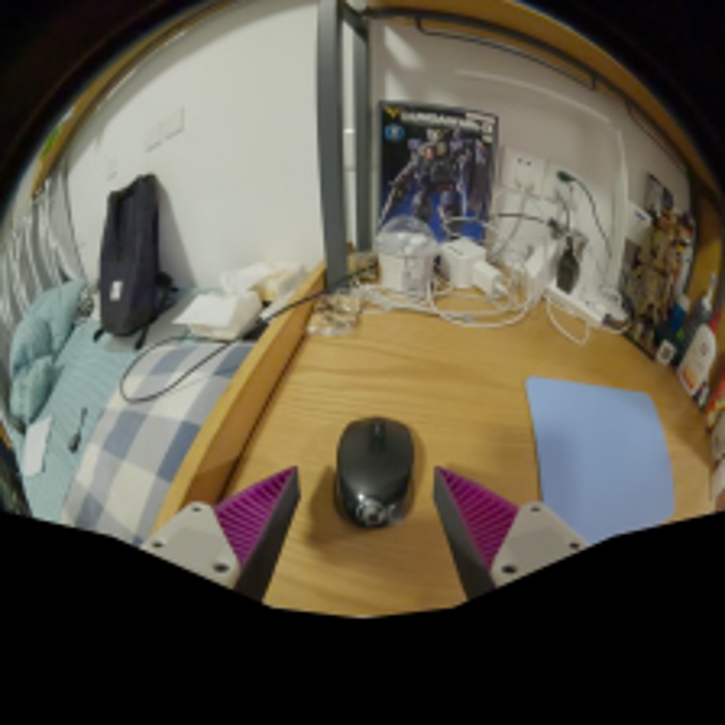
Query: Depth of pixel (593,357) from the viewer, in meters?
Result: 0.317
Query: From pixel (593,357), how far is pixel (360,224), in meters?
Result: 0.472
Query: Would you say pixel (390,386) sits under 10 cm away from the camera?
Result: no
